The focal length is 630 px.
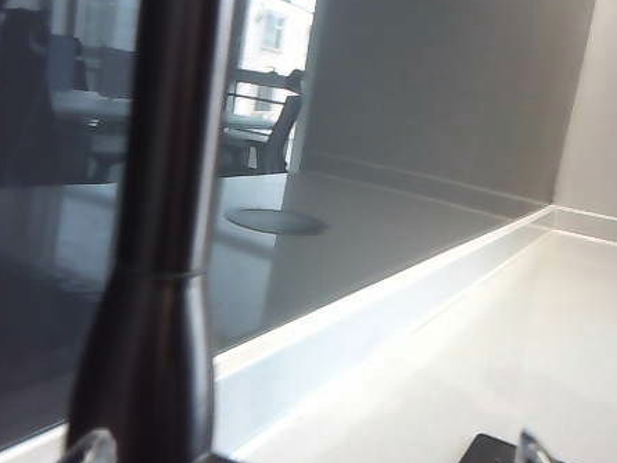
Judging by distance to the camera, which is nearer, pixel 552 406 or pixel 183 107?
pixel 183 107

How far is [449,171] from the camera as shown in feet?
2.161

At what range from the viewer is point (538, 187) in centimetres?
103.9

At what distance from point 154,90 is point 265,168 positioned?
0.702 feet

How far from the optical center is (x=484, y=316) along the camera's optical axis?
2.141ft

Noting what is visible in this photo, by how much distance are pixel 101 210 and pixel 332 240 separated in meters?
0.222

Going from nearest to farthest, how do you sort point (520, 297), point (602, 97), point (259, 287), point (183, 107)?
point (183, 107) → point (259, 287) → point (520, 297) → point (602, 97)

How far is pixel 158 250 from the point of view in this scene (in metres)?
0.175

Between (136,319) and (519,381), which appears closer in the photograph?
(136,319)

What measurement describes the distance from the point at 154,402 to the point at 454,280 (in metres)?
0.559

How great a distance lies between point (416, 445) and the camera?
15.18 inches

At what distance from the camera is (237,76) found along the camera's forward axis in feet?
1.118

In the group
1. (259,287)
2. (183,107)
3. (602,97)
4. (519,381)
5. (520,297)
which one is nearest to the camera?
(183,107)

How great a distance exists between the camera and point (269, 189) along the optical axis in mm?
390

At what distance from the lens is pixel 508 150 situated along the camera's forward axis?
0.832 m

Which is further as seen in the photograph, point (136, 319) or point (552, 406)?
point (552, 406)

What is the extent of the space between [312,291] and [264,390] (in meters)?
0.098

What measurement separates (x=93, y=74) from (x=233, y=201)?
121 mm

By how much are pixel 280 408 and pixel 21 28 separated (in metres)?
0.265

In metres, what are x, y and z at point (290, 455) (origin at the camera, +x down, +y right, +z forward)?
(0.126, -0.009, 0.364)

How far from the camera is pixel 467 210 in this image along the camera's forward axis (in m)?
0.735

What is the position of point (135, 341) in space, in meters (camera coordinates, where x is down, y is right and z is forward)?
(0.029, -0.046, 0.176)

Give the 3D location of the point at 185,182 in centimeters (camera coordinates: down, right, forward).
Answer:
(-1.3, -3.3, 17.2)
